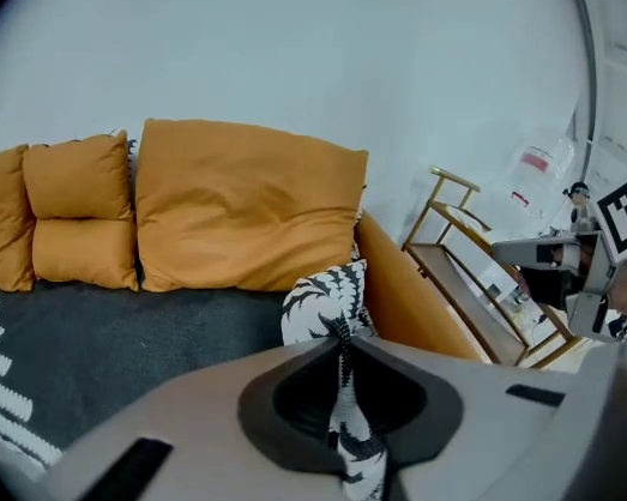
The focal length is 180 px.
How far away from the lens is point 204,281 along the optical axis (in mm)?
355

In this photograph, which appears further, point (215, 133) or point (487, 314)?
point (487, 314)

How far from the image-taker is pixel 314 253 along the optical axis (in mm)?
404

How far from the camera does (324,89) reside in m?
0.371

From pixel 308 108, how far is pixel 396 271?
47.0cm

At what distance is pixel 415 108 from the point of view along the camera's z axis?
434 mm

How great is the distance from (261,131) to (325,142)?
141 millimetres

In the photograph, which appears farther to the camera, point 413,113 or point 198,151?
point 413,113

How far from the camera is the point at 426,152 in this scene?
0.554m

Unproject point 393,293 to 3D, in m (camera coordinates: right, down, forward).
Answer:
(0.183, 0.100, 0.385)

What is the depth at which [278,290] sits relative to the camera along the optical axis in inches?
16.89

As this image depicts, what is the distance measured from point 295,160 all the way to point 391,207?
1.670ft

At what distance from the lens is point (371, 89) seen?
1.261 ft

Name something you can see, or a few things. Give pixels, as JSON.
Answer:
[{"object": "blanket", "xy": [331, 297]}]

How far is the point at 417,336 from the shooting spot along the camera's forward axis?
1.005ft

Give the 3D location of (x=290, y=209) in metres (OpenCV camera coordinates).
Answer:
(-0.048, -0.085, 0.371)

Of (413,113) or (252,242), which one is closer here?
(252,242)

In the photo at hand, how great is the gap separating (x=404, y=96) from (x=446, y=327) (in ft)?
2.093
